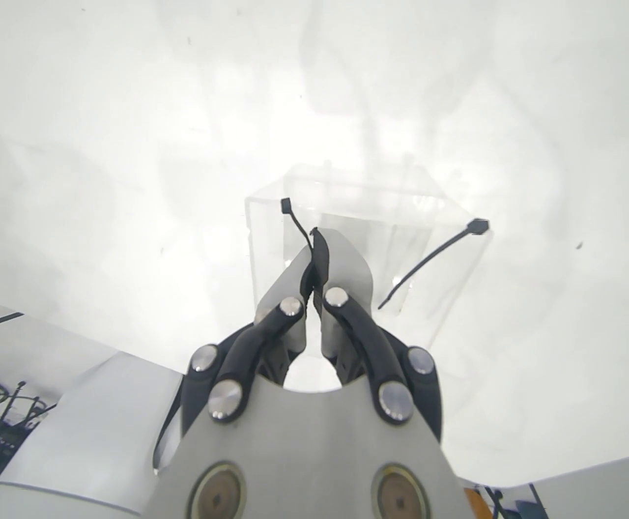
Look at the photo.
Q1. Need depth of the surface at [223, 111] from the camera. I need it in cm.
A1. 10.7 cm.

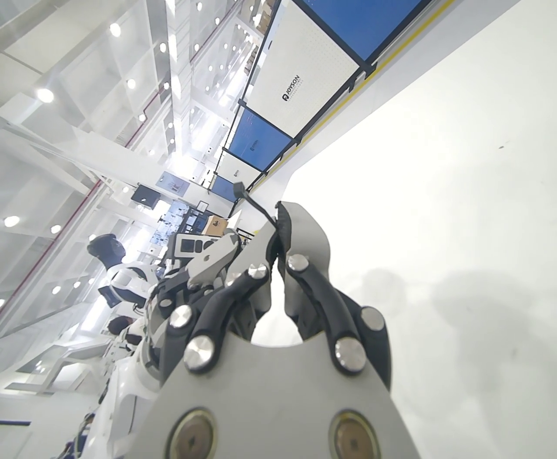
Q2. Need depth of the surface at [179, 156] from the camera. I need it in cm.
A2. 526.5 cm.

